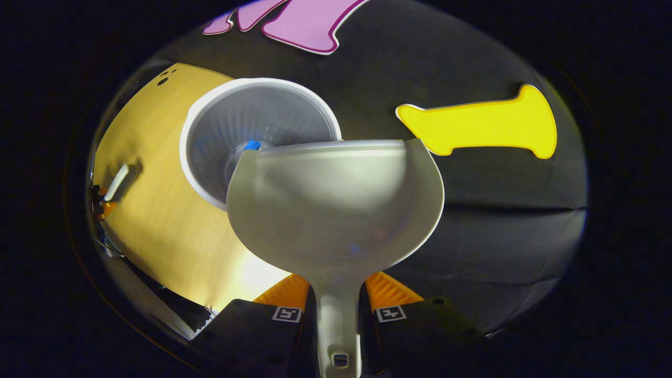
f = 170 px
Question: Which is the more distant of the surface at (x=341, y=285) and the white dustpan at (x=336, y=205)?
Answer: white dustpan at (x=336, y=205)

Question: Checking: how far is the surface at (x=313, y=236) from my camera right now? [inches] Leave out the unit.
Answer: 6.4

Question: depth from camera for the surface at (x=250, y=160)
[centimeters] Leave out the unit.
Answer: 17.3

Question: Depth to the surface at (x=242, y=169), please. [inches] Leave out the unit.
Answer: 6.4

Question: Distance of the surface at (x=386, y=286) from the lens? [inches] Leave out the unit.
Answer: 3.8

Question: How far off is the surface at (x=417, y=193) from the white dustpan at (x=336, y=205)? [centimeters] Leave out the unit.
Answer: 8.5

